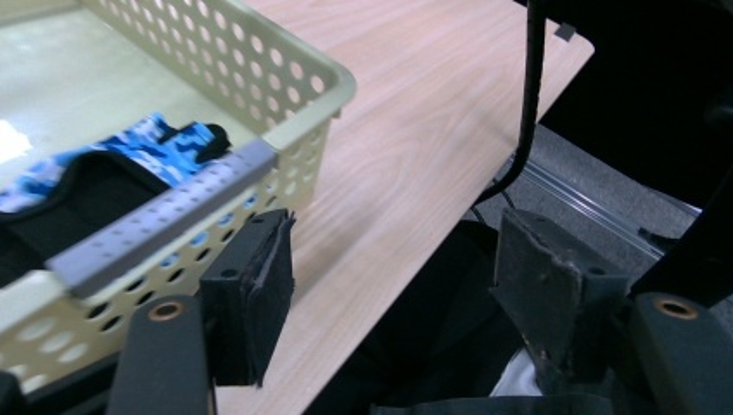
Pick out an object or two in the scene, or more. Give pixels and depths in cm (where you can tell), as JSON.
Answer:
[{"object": "black cable", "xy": [531, 106]}, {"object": "pale yellow perforated basket", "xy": [303, 95], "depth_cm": 20.7}, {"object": "blue camouflage fingerless glove", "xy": [130, 151], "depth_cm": 19.6}]

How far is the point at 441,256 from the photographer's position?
0.36 metres

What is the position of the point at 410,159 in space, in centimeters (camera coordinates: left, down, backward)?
(-3.3, -3.6, -28.3)

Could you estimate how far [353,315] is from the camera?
200mm

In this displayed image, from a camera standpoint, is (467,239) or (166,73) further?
(467,239)

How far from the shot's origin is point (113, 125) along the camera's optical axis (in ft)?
0.78

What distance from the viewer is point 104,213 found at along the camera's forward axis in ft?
0.56

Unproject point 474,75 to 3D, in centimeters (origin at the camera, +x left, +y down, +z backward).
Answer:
(-11.0, -13.6, -38.4)

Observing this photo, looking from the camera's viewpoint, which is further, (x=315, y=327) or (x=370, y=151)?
(x=370, y=151)

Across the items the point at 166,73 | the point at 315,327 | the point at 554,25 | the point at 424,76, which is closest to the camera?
the point at 315,327

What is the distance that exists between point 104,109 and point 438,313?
300 millimetres

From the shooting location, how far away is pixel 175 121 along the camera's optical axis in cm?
25.3

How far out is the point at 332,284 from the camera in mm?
208

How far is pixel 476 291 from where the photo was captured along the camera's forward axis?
0.35 meters

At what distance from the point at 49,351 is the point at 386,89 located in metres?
0.29

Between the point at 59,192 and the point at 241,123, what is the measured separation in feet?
0.39

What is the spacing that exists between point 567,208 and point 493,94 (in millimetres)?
1182

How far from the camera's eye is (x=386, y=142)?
289 mm
